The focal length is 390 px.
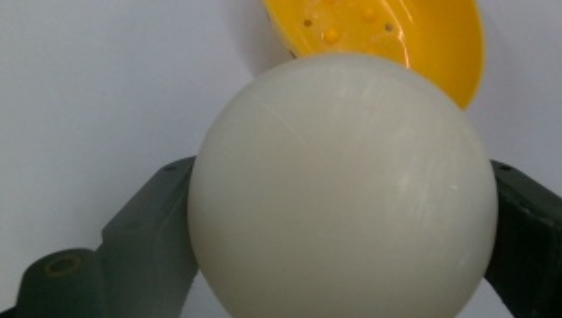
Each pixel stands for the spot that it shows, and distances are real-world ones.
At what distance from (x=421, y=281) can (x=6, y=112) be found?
9.02 inches

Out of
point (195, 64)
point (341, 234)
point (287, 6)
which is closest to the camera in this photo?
point (341, 234)

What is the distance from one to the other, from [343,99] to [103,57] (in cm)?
18.5

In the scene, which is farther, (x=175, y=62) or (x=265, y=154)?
(x=175, y=62)

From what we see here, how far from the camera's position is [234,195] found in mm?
73

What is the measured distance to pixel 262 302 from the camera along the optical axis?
7.2 cm

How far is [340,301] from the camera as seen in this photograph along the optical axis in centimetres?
6.7

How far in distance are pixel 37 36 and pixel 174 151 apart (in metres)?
0.10

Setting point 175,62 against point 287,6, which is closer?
point 287,6

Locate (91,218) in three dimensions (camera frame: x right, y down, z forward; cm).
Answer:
(-9.5, 3.0, 19.7)

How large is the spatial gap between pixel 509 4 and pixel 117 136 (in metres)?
0.22

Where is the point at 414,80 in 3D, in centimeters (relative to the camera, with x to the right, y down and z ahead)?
(2.7, -1.6, 7.5)

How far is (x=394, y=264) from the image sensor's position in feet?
0.21

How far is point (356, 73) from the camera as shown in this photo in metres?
0.07

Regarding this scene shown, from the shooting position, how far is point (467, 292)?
0.07 metres

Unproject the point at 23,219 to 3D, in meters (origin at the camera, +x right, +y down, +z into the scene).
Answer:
(-0.130, 0.031, 0.200)

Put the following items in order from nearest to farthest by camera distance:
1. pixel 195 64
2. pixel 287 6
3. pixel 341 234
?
1. pixel 341 234
2. pixel 287 6
3. pixel 195 64

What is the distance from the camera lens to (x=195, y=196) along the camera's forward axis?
7.9 centimetres

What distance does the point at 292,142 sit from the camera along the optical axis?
0.228 feet

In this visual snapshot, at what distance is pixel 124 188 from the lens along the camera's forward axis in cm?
19.9

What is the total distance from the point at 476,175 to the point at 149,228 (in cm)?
6.1

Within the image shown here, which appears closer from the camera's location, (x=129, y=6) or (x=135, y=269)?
(x=135, y=269)

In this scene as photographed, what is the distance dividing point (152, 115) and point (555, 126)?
20.9 centimetres
